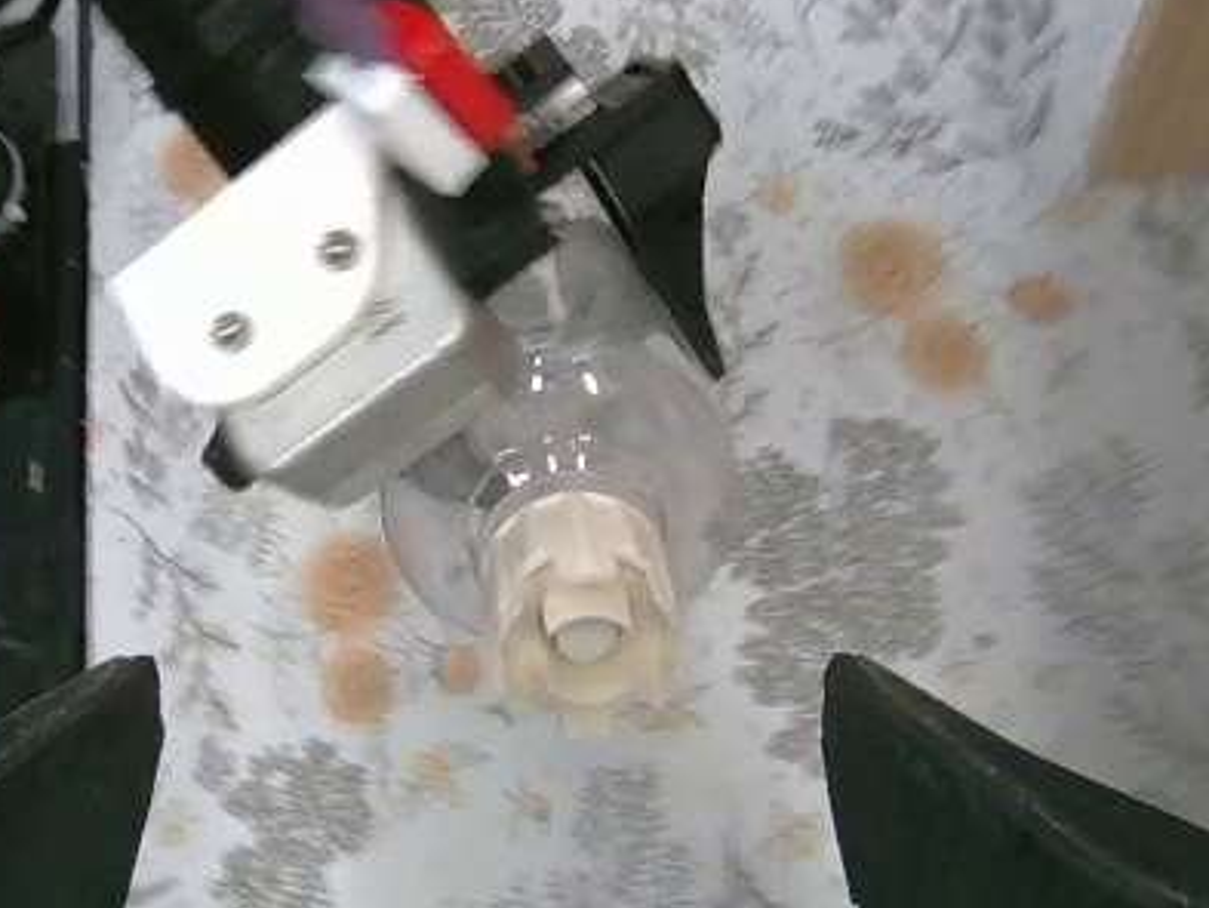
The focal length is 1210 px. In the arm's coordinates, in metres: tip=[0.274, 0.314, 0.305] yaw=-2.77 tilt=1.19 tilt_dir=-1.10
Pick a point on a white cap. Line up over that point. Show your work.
White cap: at (576, 564)
Spot straight below the gripper: (698, 829)
Gap right in the picture ≈ 0.006 m (measured parallel to the ground, though from here the point appears left of the landing spot)
Gap up in the picture ≈ 0.023 m
Picture right, in the arm's axes = (cos(yaw), sin(yaw)) = (cos(-2.77), sin(-2.77)) = (-0.932, -0.363)
Picture up, in the arm's axes = (-sin(yaw), cos(yaw)) = (0.363, -0.932)
Move = gap right × picture right + gap up × picture up = 0.006 × (-0.932, -0.363) + 0.023 × (0.363, -0.932) = (0.003, -0.024) m
Goal = tip + move = (0.274, 0.314) + (0.003, -0.024) = (0.277, 0.290) m
Length of the move = √(0.003² + (-0.024)²) = 0.024 m
Lined up before moving (within 0.02 m)? 0.024 ≥ 0.02, so no
